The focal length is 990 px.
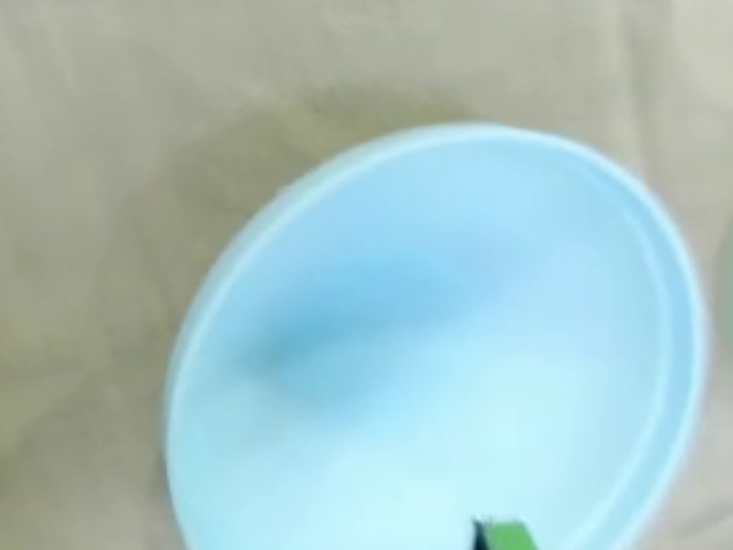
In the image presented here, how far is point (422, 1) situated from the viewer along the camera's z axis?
221mm

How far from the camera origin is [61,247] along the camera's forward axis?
0.200 meters

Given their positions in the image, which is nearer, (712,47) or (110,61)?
(110,61)

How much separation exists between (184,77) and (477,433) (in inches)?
3.96

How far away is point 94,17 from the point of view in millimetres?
190

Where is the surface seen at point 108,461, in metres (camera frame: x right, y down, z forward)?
(-0.057, 0.042, 0.215)

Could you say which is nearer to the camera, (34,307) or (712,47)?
(34,307)

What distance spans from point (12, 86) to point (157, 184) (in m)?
0.037

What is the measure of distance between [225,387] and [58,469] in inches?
1.82

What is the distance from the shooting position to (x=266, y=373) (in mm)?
203

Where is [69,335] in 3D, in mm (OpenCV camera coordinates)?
(-63, 13, 205)

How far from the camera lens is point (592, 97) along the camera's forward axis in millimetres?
248

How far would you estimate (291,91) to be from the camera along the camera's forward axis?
21.1 centimetres

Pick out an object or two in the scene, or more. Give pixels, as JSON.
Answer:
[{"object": "bowl", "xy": [436, 395]}]

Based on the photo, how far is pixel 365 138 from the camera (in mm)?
220

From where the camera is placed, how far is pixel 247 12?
0.666ft

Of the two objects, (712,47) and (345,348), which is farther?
(712,47)

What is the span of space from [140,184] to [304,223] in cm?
3.7
